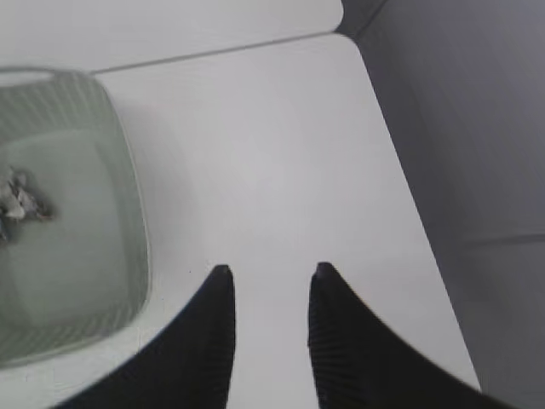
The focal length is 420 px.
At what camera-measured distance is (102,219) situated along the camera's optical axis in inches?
15.29

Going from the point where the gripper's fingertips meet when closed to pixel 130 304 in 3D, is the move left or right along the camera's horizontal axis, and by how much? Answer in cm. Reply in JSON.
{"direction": "left", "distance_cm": 12.5}

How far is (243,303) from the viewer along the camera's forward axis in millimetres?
398

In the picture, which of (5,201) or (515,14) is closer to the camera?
(5,201)

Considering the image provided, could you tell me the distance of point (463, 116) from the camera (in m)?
0.56

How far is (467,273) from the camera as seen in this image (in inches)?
25.88

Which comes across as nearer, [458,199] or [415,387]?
[415,387]

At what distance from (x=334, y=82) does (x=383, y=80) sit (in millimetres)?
280

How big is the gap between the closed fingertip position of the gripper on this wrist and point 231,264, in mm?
289

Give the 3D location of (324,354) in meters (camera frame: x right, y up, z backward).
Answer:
(0.012, -0.039, -0.099)

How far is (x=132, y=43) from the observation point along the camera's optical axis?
0.43 metres

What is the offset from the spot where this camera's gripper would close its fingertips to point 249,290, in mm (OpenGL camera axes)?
(-23, -72, -281)

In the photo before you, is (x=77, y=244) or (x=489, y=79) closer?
(x=77, y=244)

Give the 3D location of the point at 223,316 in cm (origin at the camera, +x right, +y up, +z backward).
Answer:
(-1.1, -2.8, -9.1)

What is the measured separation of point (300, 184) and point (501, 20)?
11.40 inches

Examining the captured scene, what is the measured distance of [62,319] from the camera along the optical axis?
0.37 meters

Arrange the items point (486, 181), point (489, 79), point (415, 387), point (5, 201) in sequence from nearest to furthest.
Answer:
point (415, 387), point (5, 201), point (489, 79), point (486, 181)

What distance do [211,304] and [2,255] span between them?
13.89 inches

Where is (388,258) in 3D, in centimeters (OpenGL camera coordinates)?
(11.9, -7.3, -43.6)

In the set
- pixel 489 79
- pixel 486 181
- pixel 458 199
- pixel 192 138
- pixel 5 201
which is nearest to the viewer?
pixel 5 201

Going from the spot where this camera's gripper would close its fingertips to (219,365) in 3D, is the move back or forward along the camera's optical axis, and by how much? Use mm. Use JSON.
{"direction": "back", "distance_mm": 34}

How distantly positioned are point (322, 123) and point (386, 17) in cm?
30.9

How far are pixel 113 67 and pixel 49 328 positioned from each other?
0.826ft

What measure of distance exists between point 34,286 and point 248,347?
19.6 cm

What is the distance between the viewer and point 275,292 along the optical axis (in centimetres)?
40.6

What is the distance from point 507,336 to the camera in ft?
2.01

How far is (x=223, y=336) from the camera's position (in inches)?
3.63
